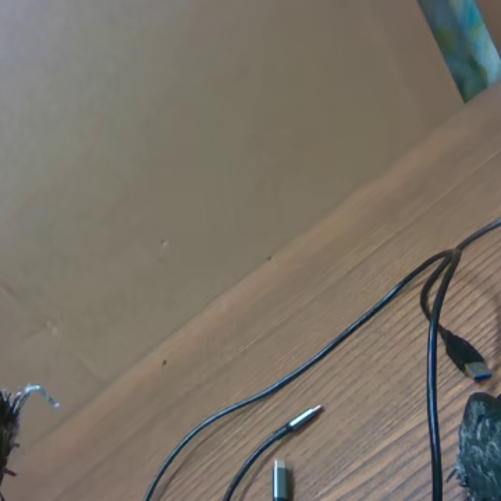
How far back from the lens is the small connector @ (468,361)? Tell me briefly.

30.0 centimetres from the camera.

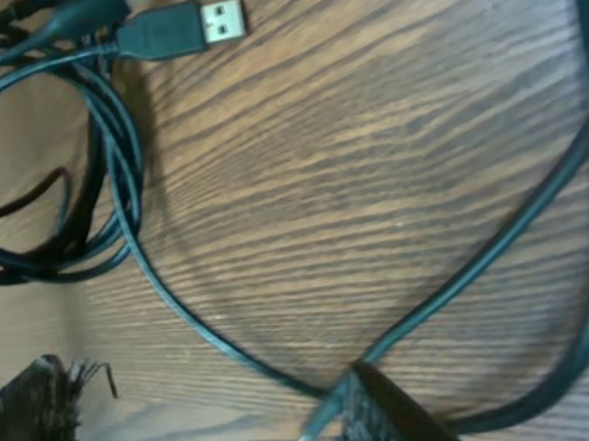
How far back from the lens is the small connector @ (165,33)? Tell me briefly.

18.7 centimetres from the camera.

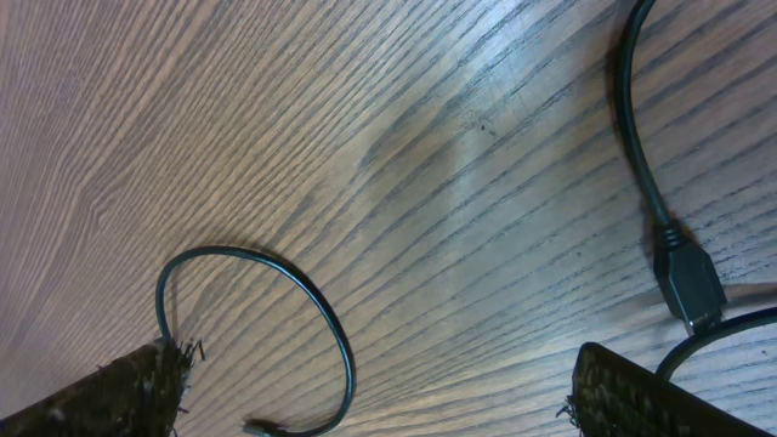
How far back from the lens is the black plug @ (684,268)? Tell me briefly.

13.2 centimetres from the camera.

